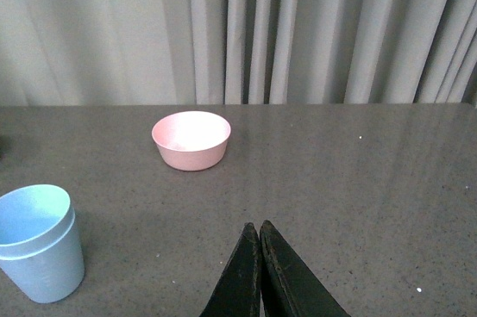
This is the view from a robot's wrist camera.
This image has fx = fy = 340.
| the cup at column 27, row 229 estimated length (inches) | 4 |
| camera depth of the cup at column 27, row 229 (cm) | 33 |
